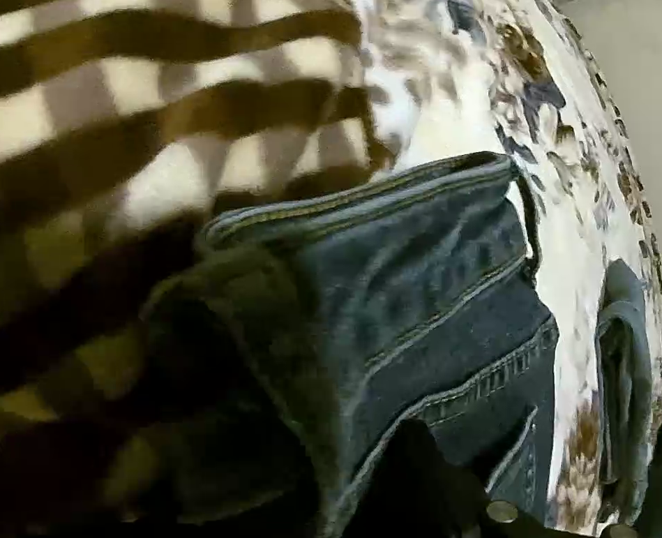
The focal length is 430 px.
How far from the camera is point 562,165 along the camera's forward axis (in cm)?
34.9

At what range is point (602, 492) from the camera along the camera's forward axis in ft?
1.22

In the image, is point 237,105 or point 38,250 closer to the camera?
point 38,250

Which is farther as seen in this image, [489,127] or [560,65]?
[560,65]

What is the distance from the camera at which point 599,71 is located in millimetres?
1048

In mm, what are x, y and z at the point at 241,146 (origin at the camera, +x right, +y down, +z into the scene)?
(-23, -33, 107)

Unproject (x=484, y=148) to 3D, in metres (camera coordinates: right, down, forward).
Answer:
(0.091, -0.072, 0.231)

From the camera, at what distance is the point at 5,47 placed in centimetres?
6.6

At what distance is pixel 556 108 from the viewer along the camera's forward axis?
1.233 feet

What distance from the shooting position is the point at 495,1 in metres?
0.32

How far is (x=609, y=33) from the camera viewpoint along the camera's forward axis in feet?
3.85

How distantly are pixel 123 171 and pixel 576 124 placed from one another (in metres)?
0.53

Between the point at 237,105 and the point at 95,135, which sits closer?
the point at 95,135

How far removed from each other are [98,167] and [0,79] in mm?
34

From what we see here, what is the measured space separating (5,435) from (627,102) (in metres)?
1.78

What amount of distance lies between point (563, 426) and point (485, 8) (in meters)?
0.34

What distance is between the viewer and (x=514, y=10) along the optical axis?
0.37m
